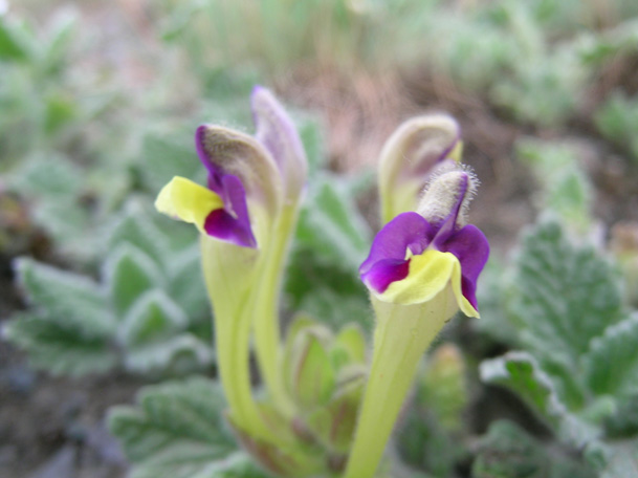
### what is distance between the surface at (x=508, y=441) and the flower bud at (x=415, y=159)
roughly 2.9 cm

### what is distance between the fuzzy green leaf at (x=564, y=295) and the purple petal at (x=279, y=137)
roughly 3.4 cm

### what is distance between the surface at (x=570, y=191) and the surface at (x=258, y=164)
roughly 5.2 cm

